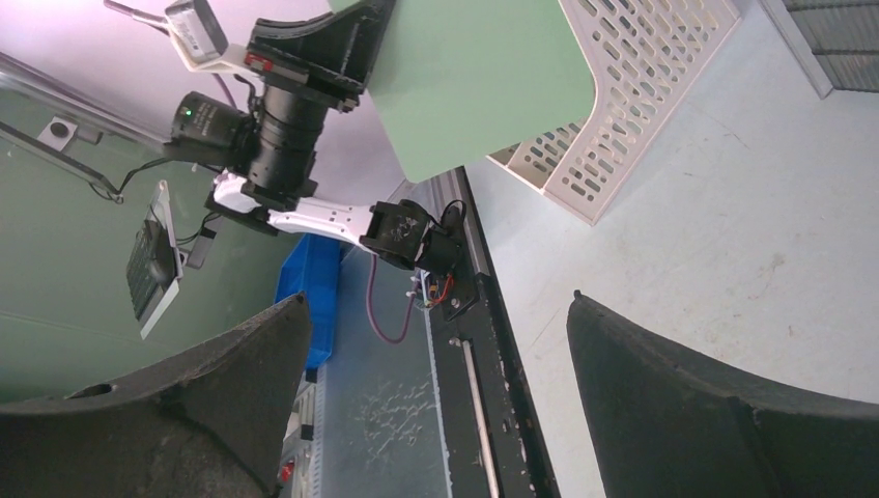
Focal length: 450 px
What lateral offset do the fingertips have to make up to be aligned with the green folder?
Should be 38 mm right.
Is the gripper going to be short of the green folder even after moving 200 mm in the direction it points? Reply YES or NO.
YES
